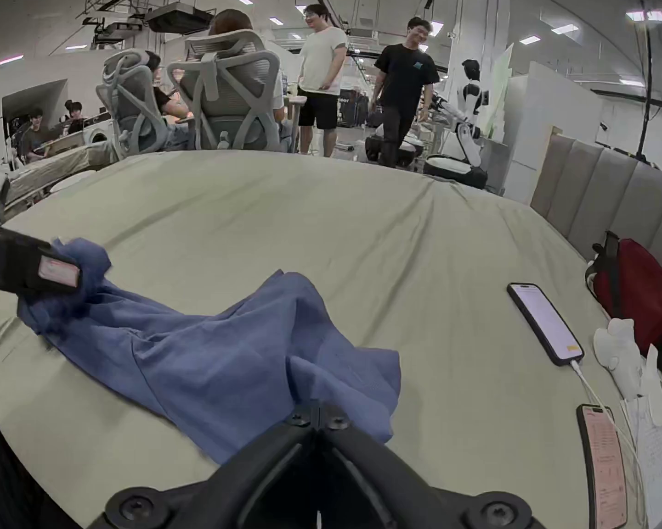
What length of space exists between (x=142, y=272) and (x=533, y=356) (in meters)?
0.528

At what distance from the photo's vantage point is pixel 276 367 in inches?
5.22

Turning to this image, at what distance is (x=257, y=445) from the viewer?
67mm

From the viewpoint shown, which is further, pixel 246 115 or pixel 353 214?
pixel 246 115

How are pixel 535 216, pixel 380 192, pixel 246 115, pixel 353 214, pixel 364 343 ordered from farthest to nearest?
pixel 246 115, pixel 535 216, pixel 380 192, pixel 353 214, pixel 364 343

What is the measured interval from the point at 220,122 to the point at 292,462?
4.357 feet

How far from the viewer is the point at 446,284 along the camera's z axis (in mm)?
351

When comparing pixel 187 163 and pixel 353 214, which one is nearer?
pixel 353 214

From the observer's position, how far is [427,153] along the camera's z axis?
3.621 m

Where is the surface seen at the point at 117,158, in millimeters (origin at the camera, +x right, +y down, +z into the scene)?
(-1754, -929, 1588)

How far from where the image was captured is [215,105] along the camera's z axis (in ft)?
3.193

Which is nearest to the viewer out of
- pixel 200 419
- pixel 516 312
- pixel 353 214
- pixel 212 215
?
pixel 200 419

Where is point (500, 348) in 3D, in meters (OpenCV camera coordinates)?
(0.204, 0.095, 0.259)

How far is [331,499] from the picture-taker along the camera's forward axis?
0.064 m

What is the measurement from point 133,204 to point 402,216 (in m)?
0.618

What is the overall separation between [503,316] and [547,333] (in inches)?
2.86

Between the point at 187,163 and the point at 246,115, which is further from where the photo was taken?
the point at 246,115

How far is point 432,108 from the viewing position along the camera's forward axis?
2520mm

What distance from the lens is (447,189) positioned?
0.811 metres

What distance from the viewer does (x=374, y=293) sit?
0.317 m

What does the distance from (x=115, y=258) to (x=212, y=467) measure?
353 mm

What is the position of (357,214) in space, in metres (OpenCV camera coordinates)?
(0.053, -0.101, 0.517)

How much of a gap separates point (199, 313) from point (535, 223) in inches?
36.93
